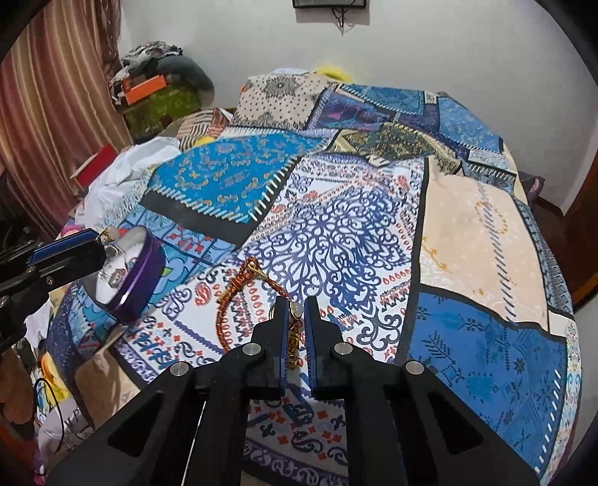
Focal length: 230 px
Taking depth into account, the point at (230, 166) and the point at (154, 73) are 145.0 centimeters apart.
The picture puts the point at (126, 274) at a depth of 16.5 centimeters.
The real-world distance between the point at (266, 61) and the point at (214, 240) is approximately 148.3 centimeters.
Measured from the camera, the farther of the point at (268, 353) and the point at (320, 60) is the point at (320, 60).
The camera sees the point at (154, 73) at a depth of 97.8 centimeters.
